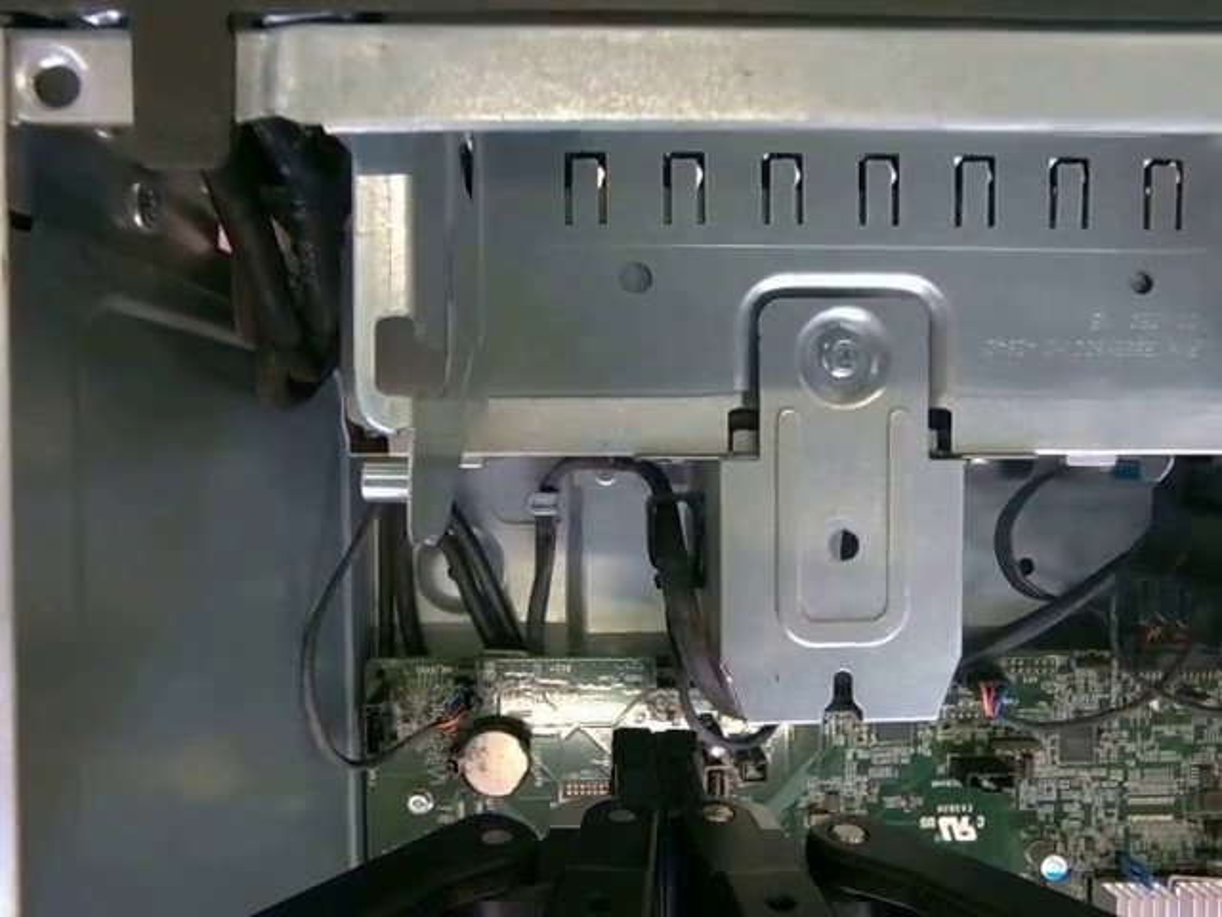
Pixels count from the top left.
**Which one is deeper in the image, the green board or the shiny grey metal bracket? Tell me briefly.**
The green board is more distant.

**How wide must the gripper open to fit around the round silver coin battery? Tell me briefly.**
Somewhere near 2.3 cm.

